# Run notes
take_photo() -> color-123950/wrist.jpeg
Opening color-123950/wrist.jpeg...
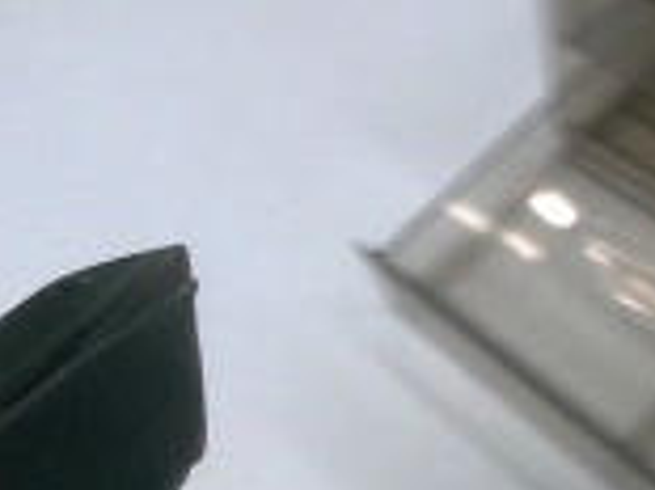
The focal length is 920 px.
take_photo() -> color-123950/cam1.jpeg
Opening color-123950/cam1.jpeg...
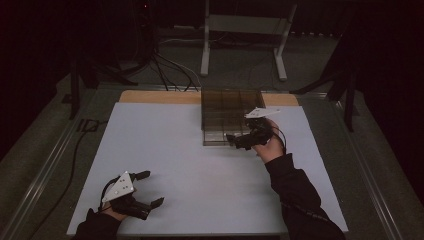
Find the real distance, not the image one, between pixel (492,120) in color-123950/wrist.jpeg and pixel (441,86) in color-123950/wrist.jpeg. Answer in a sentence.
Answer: Pixel (492,120) in color-123950/wrist.jpeg and pixel (441,86) in color-123950/wrist.jpeg sit about 2.3 centimeters from each other.
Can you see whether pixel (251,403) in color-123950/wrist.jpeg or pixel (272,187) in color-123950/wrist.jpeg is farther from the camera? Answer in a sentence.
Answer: Between pixel (251,403) in color-123950/wrist.jpeg and pixel (272,187) in color-123950/wrist.jpeg, the greater distance from the camera belongs to pixel (272,187) in color-123950/wrist.jpeg.
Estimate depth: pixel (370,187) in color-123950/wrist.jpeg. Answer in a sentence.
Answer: The camera is separated from pixel (370,187) in color-123950/wrist.jpeg by 27.6 centimeters.
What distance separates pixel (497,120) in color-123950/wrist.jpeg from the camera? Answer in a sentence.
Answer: The camera is separated from pixel (497,120) in color-123950/wrist.jpeg by 27.8 centimeters.
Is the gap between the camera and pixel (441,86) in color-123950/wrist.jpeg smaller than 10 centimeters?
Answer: No.
